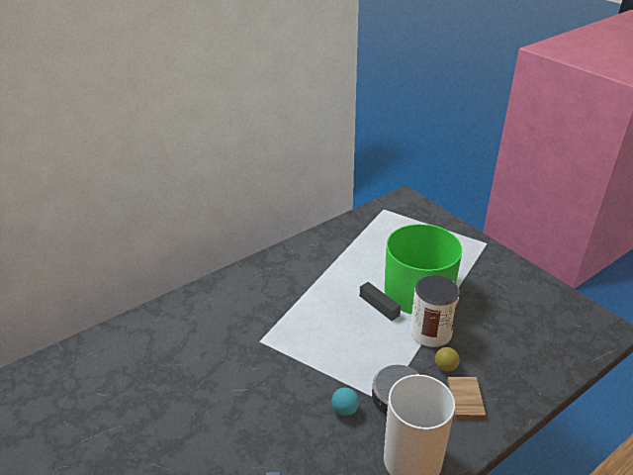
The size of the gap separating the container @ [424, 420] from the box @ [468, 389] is 5.9 cm.
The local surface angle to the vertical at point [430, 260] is 2 degrees.
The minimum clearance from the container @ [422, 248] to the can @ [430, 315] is 0.5 cm.
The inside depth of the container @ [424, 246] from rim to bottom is 11.0 cm.
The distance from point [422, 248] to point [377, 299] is 15.3 cm.
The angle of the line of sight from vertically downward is 53 degrees.
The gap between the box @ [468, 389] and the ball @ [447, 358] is 1.1 cm.
